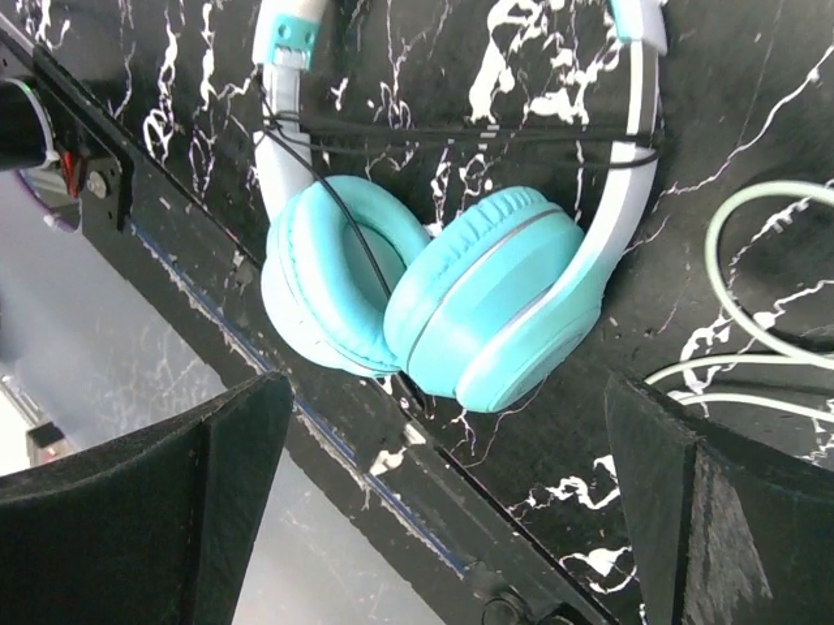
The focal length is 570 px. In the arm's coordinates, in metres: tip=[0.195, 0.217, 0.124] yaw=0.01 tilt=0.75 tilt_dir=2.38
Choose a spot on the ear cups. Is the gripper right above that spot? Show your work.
Ear cups: at (442, 293)
Where the gripper would land: (522, 330)
Gap right in the image ≈ -0.024 m
Gap up in the image ≈ 0.011 m
Image right, in the arm's axes = (cos(yaw), sin(yaw)) = (cos(0.01), sin(0.01)) = (1.000, 0.010)
Image up, in the arm's axes = (-sin(yaw), cos(yaw)) = (-0.010, 1.000)
Move = gap right · image right + gap up · image up = -0.024 · (1.000, 0.010) + 0.011 · (-0.010, 1.000) = (-0.024, 0.011) m
Target = tip + move = (0.195, 0.217) + (-0.024, 0.011) = (0.171, 0.228) m
Length of the move = √((-0.024)² + 0.011²) = 0.026 m
Lined up (within 0.02 m)? 0.026 ≥ 0.02, so no
